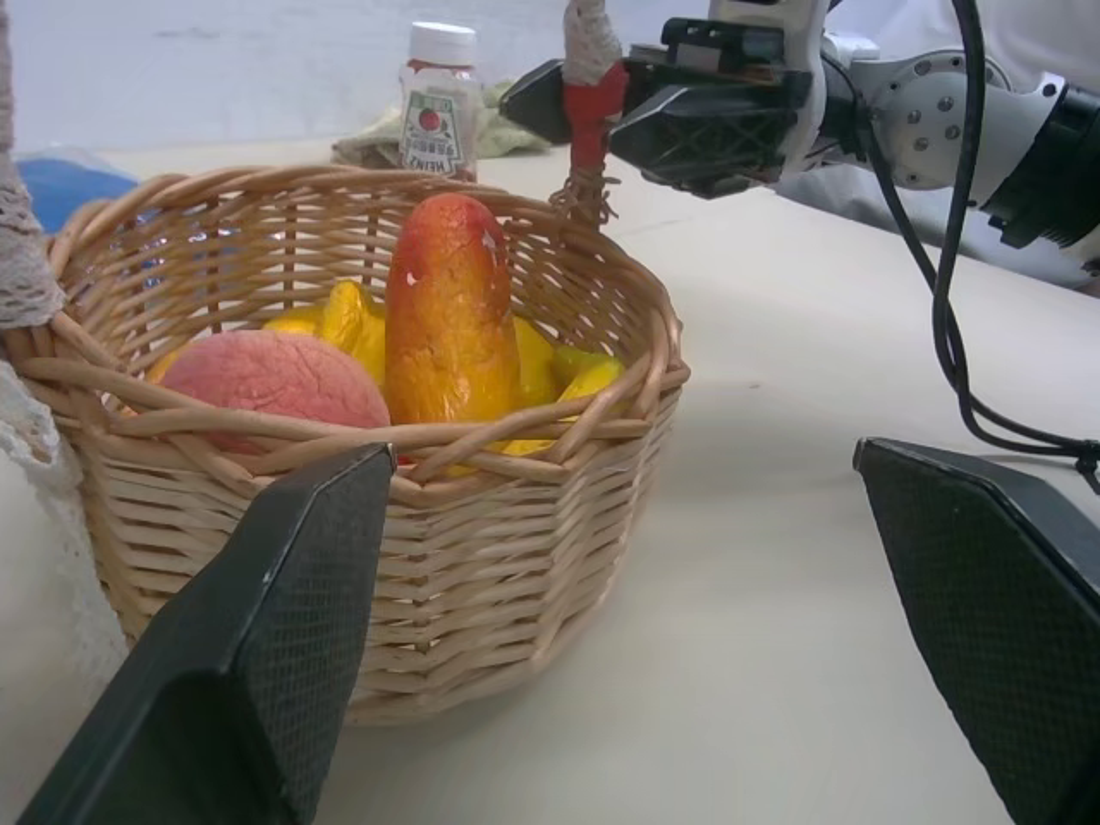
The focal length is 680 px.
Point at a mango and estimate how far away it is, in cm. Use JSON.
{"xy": [452, 353], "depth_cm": 21.2}
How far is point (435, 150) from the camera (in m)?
0.55
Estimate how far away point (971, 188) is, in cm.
29.2
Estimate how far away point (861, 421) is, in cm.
36.7
